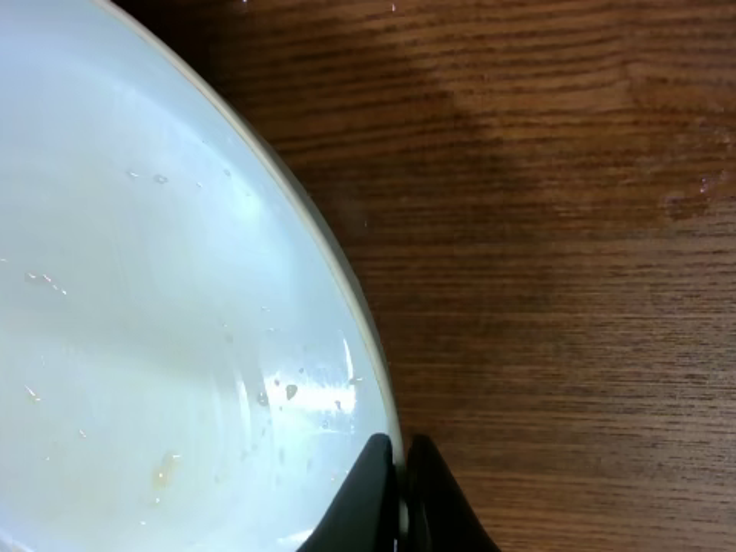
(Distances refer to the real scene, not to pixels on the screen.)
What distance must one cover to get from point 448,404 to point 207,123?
0.087 m

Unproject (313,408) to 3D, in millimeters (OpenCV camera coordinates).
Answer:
(-11, 28, 107)

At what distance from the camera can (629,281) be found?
0.110 m

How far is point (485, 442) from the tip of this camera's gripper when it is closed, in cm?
4.4

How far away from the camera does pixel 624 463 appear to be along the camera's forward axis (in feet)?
0.407

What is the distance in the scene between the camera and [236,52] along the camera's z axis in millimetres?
111

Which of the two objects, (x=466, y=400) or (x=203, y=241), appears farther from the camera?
(x=466, y=400)

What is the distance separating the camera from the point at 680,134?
0.099m

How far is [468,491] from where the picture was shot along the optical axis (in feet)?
0.443

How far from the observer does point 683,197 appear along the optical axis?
0.103 meters

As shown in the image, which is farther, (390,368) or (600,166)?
(390,368)

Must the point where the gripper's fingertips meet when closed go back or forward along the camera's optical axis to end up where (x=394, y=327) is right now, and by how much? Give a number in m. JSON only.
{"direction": "forward", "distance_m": 0.029}

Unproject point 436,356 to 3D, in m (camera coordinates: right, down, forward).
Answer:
(0.017, 0.020, 0.124)

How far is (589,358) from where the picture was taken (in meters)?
0.117

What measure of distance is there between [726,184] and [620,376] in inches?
1.95

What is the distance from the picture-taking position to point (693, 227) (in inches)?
4.11

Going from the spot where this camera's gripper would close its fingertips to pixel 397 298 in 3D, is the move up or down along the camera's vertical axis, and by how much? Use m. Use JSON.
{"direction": "up", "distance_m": 0.029}

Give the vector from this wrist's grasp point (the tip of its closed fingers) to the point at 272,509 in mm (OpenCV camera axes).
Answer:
(-28, 19, 21)

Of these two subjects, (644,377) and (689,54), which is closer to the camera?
(689,54)

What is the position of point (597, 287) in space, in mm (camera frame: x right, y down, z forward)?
(53, 3, 112)

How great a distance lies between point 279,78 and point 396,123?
1.09 inches

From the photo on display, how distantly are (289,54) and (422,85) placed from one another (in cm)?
3.0

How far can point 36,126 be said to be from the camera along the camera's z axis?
0.107m

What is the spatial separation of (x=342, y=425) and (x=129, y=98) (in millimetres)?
78

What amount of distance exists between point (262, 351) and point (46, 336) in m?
0.056
